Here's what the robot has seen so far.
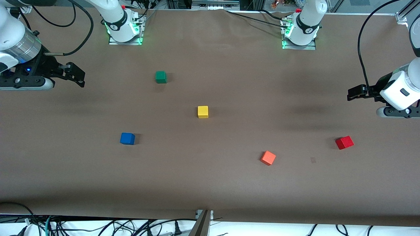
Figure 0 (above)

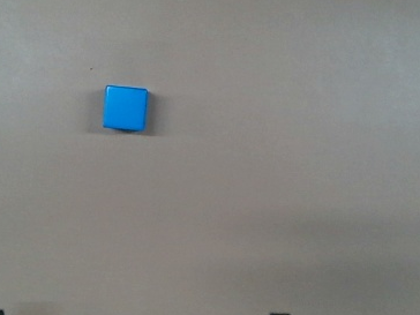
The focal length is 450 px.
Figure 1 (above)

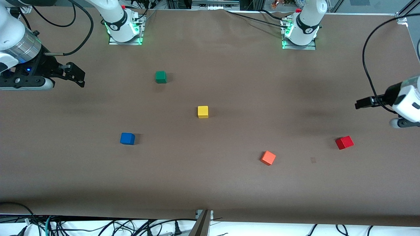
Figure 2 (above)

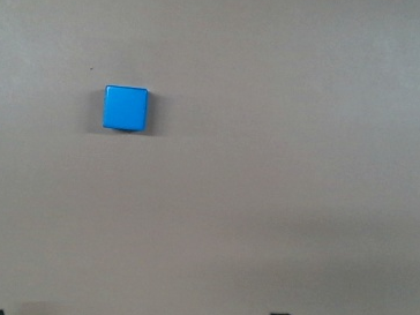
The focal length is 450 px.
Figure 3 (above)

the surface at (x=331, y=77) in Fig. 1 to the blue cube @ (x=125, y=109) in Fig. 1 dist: 274 millimetres
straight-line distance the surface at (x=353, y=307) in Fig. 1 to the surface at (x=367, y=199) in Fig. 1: 154 millimetres
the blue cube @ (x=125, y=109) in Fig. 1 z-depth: 521 millimetres
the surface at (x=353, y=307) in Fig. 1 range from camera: 637 millimetres
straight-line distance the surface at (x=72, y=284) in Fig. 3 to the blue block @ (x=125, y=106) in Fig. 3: 256 millimetres
